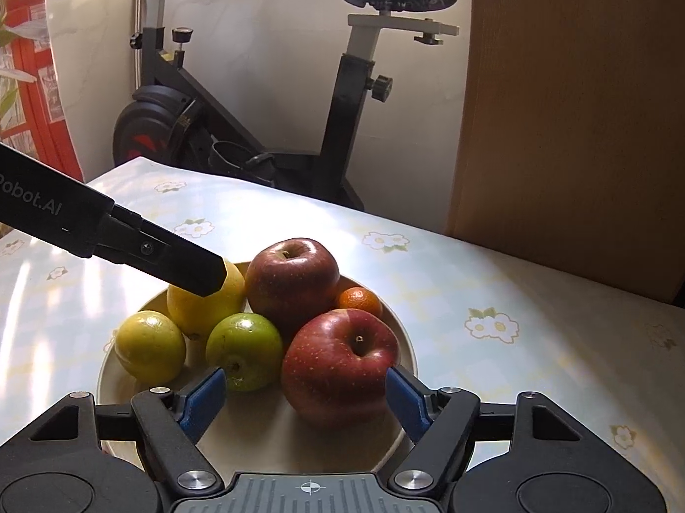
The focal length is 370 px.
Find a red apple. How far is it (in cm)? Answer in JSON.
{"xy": [341, 365], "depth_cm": 16.9}
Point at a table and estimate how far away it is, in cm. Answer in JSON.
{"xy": [545, 296], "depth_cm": 29.0}
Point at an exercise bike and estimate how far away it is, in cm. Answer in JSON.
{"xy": [348, 84], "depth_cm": 66.3}
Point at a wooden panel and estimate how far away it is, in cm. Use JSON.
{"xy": [585, 104], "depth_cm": 24.1}
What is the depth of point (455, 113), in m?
0.87
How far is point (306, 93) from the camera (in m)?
1.01
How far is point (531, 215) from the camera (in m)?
0.34
